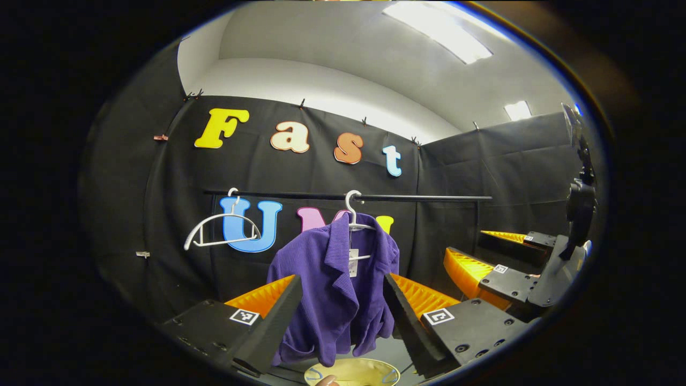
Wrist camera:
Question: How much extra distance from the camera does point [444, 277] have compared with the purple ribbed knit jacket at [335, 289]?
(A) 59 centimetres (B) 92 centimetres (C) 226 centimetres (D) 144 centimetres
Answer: A

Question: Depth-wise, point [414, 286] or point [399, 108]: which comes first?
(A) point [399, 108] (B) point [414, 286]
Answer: B

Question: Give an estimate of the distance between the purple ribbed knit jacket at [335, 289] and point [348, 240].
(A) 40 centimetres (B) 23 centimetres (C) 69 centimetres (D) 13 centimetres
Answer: D

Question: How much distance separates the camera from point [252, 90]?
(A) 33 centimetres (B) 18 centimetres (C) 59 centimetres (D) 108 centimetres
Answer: D

